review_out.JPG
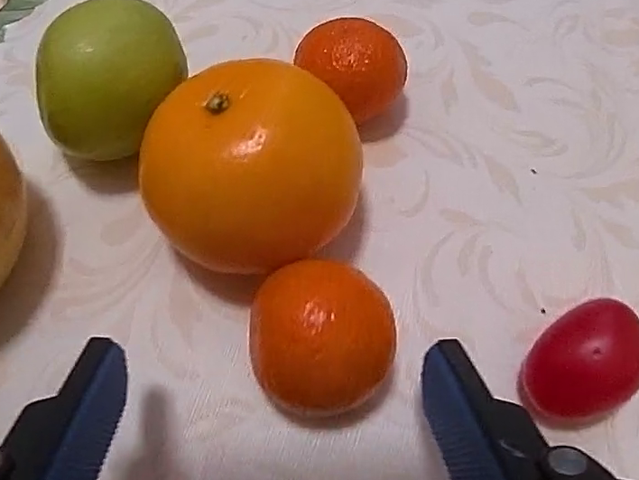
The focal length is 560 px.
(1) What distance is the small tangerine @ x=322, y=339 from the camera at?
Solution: The camera depth at the small tangerine @ x=322, y=339 is 11.7 centimeters.
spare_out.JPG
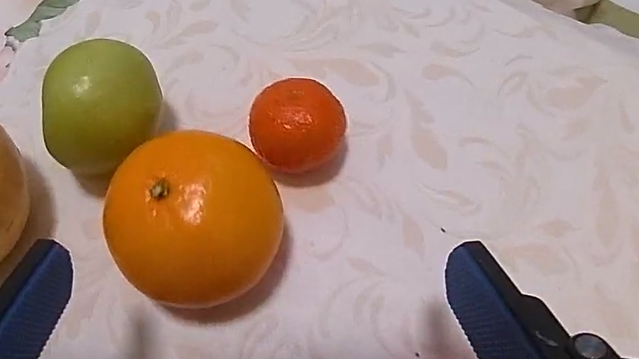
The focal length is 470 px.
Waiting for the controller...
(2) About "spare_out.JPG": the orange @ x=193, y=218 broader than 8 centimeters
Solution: no
